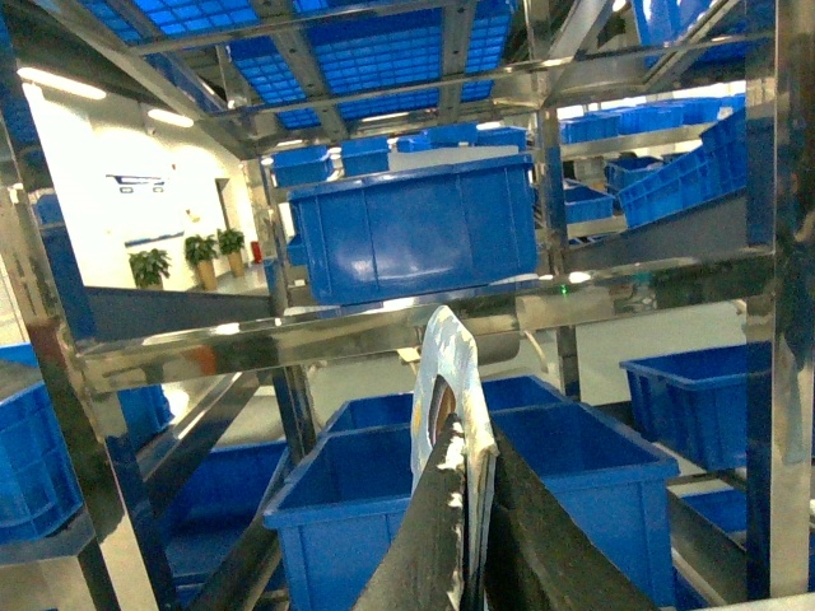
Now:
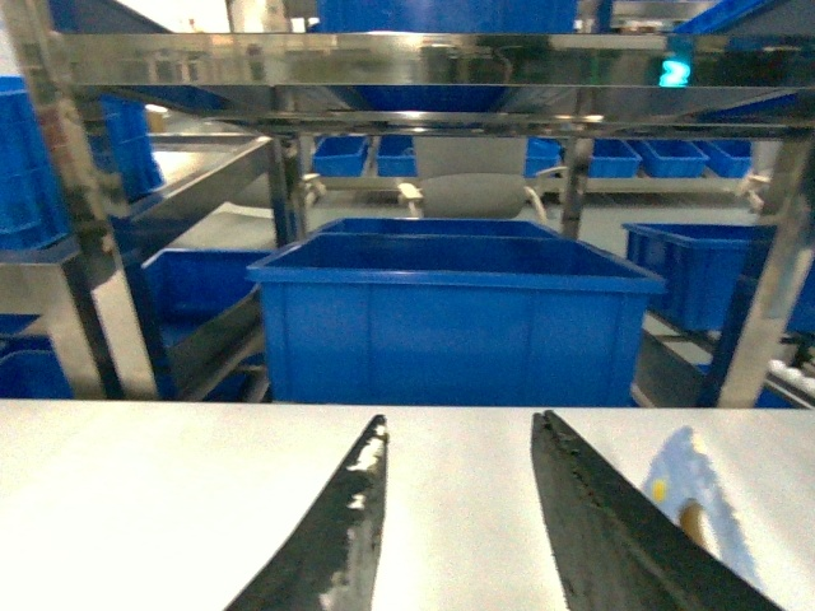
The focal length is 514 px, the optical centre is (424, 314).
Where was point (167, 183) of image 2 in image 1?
[177, 418]
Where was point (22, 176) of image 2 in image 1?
[40, 462]
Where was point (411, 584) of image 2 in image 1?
out of view
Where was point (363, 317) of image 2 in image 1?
[384, 548]
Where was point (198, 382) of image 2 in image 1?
out of view
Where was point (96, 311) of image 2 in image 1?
[112, 592]
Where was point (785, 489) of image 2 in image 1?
out of view
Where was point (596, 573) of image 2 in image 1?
on the gripper
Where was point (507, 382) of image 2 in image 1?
hidden
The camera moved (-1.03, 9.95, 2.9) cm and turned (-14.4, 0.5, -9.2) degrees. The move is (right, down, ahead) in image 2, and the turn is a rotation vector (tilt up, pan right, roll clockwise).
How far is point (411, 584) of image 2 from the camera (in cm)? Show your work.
Same point in image 1: out of view, so can't triangulate
Depth ≈ 36.2 cm
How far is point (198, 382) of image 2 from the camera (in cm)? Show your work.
Same point in image 1: out of view, so can't triangulate
Depth ≈ 72.1 cm
